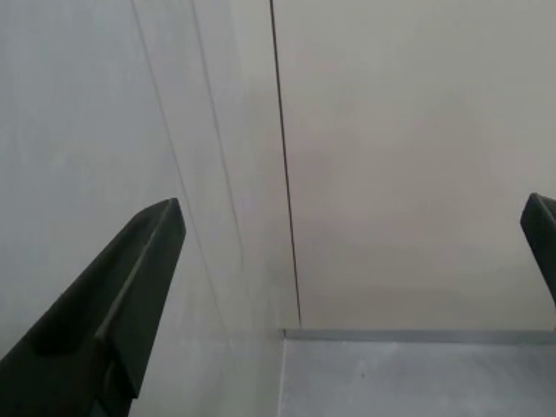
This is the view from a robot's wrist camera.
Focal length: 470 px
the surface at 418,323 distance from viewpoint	786 mm
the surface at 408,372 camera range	746 mm
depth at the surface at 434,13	435 mm
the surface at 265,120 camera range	532 mm
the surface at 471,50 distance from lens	454 mm
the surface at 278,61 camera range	485 mm
